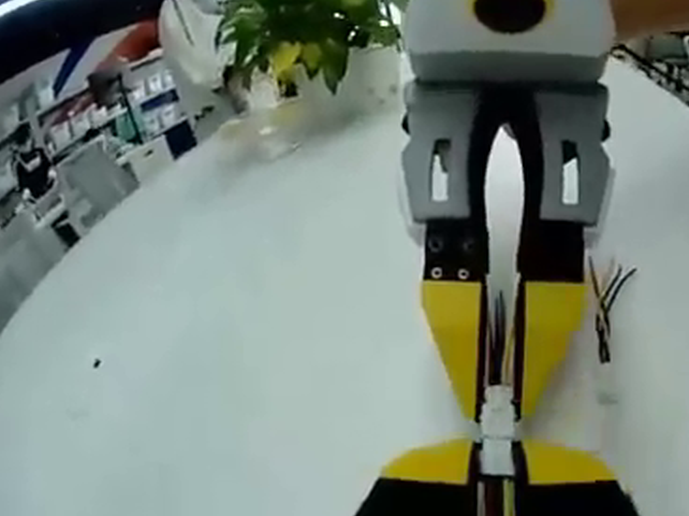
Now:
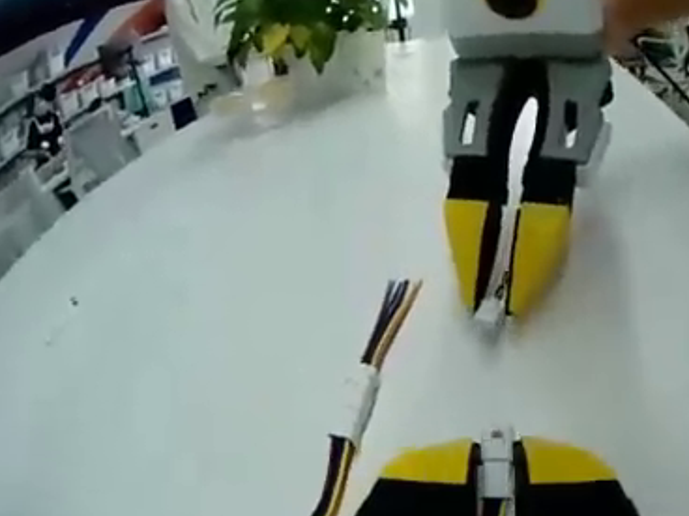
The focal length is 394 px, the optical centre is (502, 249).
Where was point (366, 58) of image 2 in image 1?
[379, 75]
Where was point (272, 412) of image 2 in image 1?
hidden
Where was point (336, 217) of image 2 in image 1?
[397, 259]
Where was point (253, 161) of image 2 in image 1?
[274, 193]
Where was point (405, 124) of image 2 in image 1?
hidden
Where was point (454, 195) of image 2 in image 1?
moved
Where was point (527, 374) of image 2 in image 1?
[664, 421]
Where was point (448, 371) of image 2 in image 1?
[586, 429]
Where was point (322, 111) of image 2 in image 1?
[338, 133]
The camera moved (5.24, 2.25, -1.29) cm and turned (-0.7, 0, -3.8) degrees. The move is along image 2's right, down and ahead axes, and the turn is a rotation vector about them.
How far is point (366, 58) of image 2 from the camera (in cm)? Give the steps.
Match in image 1: (379, 75)
Lens distortion: too large to triangulate
Estimated depth ≈ 60.4 cm
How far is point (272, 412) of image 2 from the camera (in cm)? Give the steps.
Match in image 1: hidden, so can't triangulate
Estimated depth ≈ 14.0 cm
